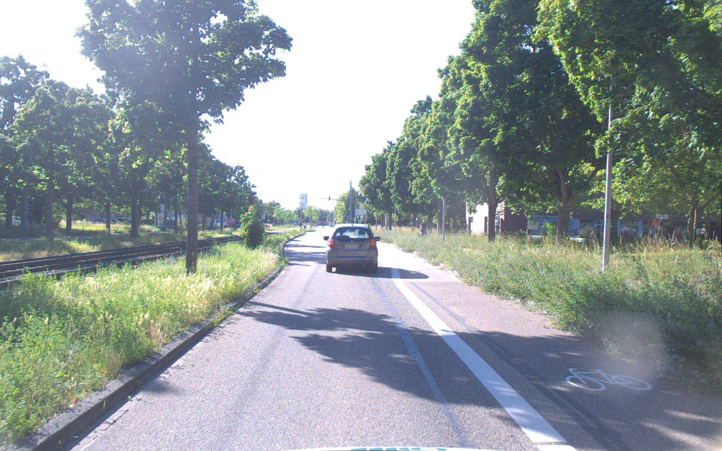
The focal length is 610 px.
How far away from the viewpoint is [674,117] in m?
15.1

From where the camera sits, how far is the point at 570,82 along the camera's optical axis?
58.7 ft

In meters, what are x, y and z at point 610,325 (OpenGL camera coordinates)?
(3.06, -1.24, -7.63)

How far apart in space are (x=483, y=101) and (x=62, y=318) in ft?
64.9

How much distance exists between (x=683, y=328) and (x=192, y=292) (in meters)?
6.79

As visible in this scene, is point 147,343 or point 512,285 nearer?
point 147,343

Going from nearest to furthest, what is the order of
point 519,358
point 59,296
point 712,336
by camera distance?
point 712,336 → point 519,358 → point 59,296

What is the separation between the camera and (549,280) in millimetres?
10778

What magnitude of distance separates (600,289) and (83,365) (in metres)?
6.64

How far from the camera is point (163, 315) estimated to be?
25.8 ft

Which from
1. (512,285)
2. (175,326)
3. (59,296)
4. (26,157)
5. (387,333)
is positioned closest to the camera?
(175,326)

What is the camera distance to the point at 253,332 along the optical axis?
28.0 ft

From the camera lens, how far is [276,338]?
8043 mm

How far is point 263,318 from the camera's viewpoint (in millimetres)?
9490

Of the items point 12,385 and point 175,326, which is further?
point 175,326

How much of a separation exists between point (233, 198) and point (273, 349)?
71.8 meters

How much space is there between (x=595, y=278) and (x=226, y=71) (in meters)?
8.71

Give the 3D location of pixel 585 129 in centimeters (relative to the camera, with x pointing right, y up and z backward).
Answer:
(786, 318, -2181)

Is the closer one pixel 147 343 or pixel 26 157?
pixel 147 343

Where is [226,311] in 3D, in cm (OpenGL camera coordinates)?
(-223, -134, -960)

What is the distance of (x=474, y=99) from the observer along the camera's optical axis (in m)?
24.5

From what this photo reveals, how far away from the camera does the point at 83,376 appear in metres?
5.32

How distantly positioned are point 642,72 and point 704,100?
239 centimetres
